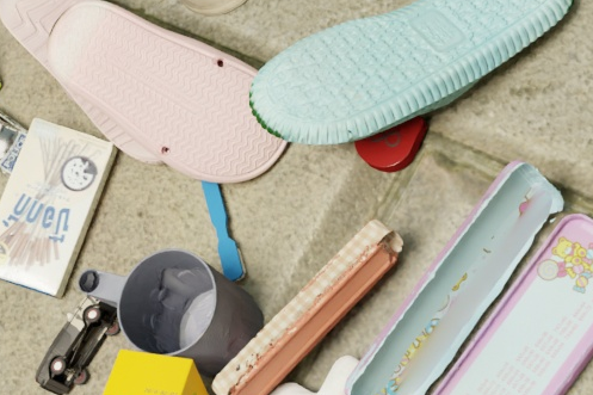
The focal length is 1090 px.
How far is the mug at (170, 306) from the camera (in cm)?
87.2
